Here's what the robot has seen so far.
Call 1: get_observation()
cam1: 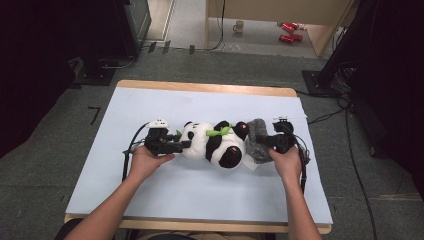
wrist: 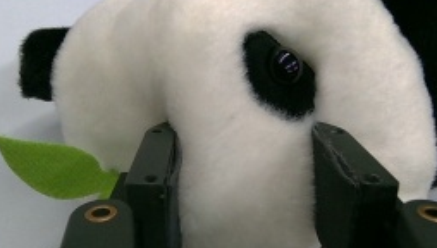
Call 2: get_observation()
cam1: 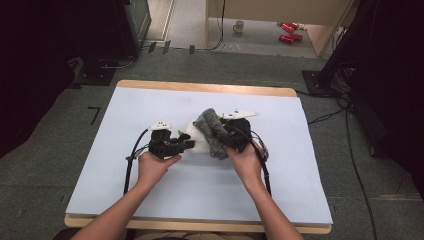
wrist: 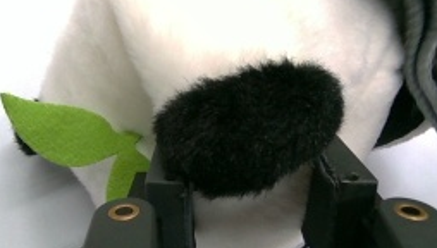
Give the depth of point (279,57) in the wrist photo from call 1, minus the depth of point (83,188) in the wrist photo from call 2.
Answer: -4.9 cm
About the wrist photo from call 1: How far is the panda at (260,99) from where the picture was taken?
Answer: 11.4 cm
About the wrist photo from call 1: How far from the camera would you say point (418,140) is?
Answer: 10.0 cm
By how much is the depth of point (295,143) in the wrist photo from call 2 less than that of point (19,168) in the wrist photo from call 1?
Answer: 3.7 cm
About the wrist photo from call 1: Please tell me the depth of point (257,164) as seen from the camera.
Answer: 11.3 cm
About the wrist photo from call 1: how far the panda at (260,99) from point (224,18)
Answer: 2.6 cm
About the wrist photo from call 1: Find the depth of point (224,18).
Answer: 11.1 cm
